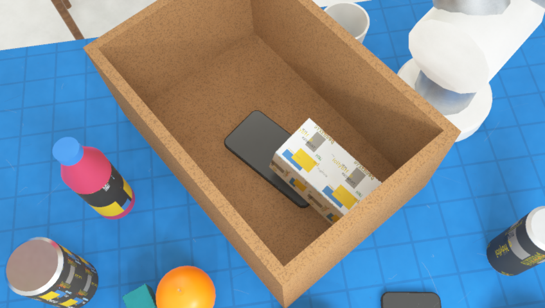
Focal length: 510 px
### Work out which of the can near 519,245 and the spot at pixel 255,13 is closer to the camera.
The can near 519,245.

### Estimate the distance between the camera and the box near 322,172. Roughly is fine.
Approximately 0.64 metres.

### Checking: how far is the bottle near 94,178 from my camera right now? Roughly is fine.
Approximately 0.60 metres.

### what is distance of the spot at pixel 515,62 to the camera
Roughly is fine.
Approximately 0.80 metres.

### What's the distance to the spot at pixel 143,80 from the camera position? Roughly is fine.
Approximately 0.73 metres.

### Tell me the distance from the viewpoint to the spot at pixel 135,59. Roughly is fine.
Approximately 0.69 metres.

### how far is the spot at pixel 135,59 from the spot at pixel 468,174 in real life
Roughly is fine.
Approximately 0.49 metres.

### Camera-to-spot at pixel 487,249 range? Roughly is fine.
Approximately 0.67 metres.

